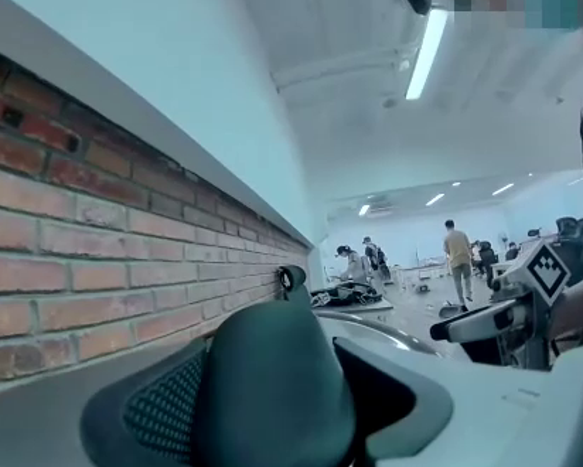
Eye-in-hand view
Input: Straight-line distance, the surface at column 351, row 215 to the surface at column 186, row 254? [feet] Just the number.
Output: 18.1
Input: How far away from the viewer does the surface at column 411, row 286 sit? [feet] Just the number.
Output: 16.7
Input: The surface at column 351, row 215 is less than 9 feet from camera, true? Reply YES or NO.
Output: NO
